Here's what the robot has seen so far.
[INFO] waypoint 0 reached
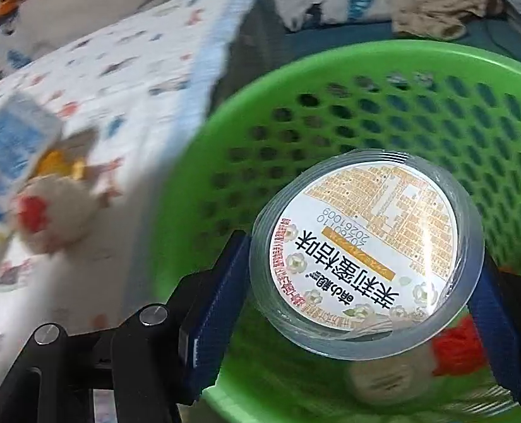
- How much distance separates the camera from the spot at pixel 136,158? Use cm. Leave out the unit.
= 29.2
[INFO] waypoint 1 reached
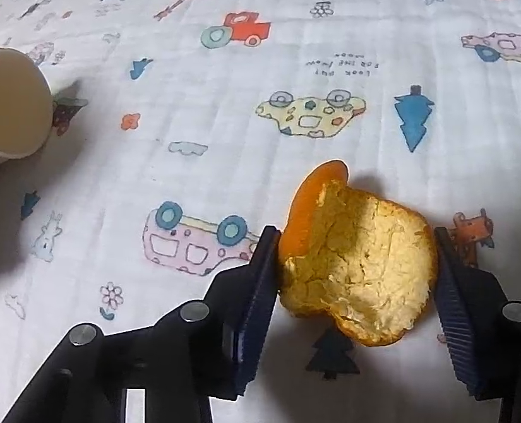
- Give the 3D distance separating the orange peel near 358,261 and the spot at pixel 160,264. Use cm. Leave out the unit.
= 8.2
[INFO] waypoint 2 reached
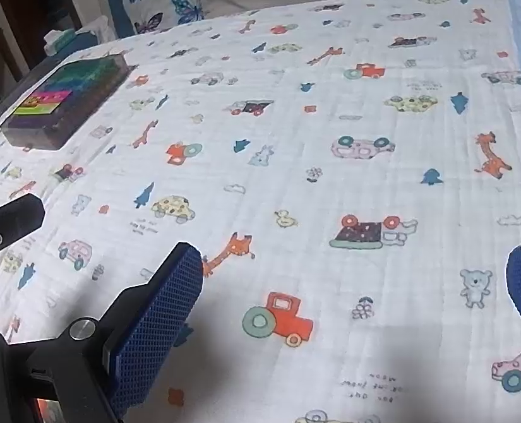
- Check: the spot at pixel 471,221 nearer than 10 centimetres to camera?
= no
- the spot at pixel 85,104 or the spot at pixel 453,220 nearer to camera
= spot at pixel 453,220
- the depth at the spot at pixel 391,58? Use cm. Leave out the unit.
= 39.3
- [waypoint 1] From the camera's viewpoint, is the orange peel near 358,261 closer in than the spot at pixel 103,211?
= yes
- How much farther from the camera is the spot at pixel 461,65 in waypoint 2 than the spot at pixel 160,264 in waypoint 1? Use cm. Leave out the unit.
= 19.1
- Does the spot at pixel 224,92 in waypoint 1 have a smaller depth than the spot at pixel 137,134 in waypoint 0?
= yes
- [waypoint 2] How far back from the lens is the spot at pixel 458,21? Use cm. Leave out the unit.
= 41.4
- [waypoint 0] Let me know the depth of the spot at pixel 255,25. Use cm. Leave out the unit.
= 46.1
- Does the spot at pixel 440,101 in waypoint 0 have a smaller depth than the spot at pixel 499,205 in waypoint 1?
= no
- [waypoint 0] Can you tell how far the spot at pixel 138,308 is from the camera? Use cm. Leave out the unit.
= 20.4
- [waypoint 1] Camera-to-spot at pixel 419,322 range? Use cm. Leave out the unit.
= 11.4
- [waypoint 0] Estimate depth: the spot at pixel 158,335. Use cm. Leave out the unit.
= 8.1
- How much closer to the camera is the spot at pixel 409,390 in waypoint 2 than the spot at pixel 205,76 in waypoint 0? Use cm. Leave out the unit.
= 15.8
